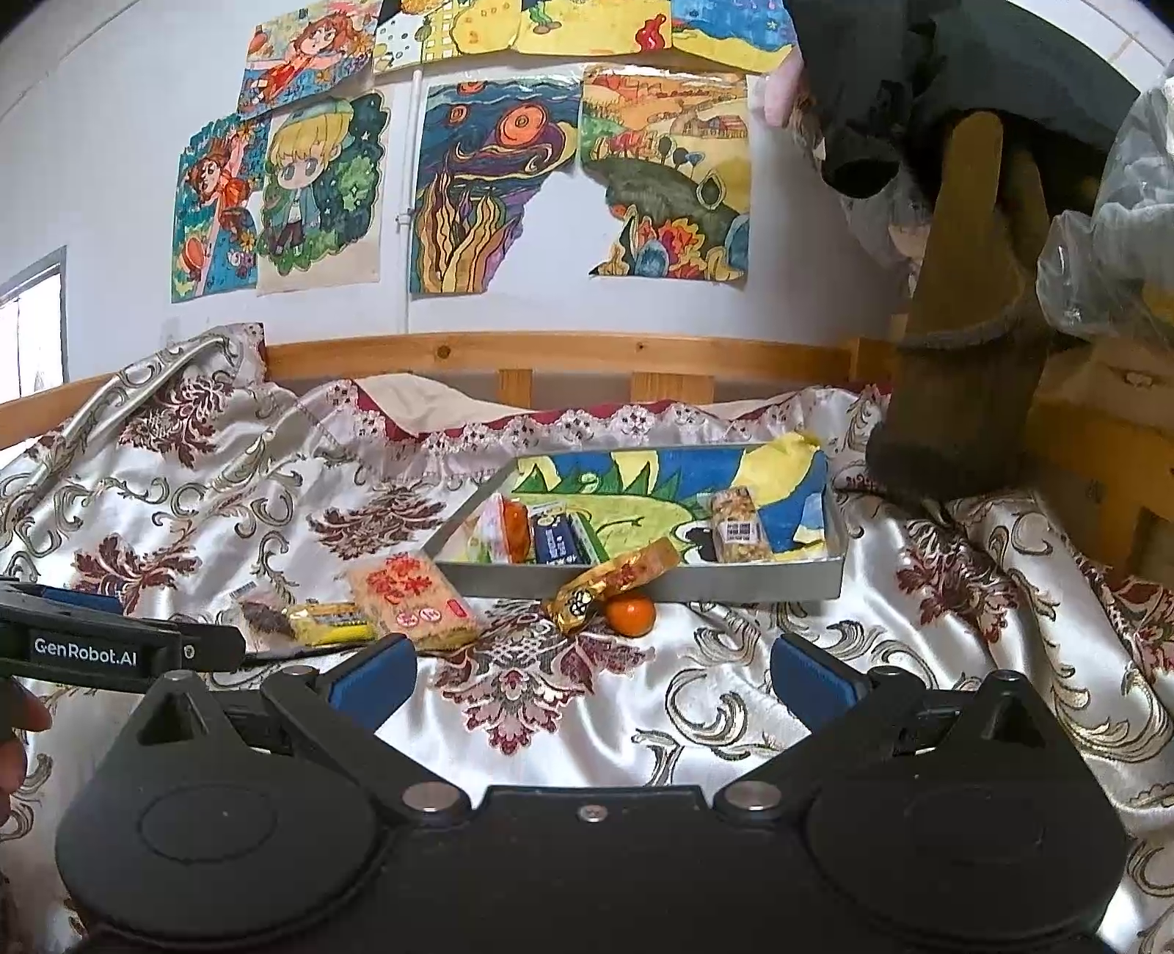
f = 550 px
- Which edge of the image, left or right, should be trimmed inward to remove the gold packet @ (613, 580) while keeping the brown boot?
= left
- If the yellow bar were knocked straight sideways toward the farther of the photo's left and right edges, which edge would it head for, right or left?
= right
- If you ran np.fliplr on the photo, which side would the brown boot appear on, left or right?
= left
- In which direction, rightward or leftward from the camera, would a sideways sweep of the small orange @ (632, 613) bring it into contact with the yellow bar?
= leftward
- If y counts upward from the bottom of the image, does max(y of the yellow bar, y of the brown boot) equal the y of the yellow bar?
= no
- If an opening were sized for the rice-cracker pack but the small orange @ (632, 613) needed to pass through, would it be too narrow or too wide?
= too wide
